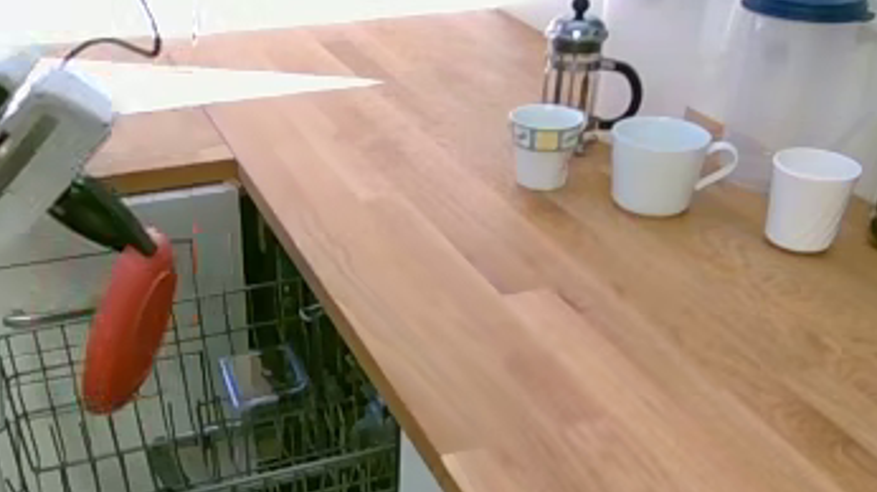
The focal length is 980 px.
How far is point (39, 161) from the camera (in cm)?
86.3
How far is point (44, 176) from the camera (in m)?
0.873
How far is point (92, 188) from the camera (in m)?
0.895
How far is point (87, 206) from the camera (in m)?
0.899
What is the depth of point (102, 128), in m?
0.833
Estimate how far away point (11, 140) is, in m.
0.853
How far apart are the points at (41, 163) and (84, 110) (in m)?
0.076
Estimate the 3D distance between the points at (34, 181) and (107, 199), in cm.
6.6
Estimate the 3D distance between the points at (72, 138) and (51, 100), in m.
0.040
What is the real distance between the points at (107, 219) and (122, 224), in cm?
1.4
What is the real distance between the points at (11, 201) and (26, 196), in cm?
1.7
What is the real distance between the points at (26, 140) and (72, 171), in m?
0.045
